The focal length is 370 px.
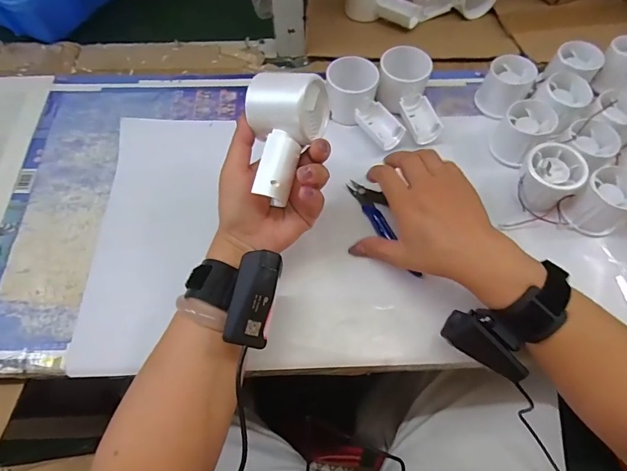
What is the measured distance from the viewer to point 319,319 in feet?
1.181

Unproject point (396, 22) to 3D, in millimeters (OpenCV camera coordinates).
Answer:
(119, -305, 535)

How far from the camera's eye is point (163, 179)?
0.422 m

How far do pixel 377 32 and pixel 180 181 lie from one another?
0.372 metres

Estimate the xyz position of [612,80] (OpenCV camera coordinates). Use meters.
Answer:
(0.365, -0.190, 0.457)

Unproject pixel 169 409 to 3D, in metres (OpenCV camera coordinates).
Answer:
(-0.104, 0.126, 0.271)

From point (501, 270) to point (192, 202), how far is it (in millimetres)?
318

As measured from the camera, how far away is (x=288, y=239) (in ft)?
1.098

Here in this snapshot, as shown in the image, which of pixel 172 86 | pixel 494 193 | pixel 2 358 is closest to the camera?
pixel 2 358

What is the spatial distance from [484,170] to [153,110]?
41.1 centimetres

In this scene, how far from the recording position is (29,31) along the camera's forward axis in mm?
525

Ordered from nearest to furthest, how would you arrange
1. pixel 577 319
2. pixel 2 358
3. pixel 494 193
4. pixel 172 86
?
pixel 577 319 < pixel 2 358 < pixel 494 193 < pixel 172 86

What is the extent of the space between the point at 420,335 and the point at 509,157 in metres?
0.236

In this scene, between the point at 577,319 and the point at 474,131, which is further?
the point at 474,131

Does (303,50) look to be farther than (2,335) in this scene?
Yes

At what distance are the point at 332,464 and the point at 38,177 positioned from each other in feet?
1.748

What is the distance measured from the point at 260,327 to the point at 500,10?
0.682m

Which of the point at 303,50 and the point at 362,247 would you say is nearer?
the point at 362,247

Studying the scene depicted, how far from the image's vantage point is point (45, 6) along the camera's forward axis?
498 mm

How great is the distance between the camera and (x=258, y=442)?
49.0 centimetres

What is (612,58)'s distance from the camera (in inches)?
17.73

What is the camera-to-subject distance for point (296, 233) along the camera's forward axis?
1.105ft

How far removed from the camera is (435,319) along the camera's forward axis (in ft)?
1.153
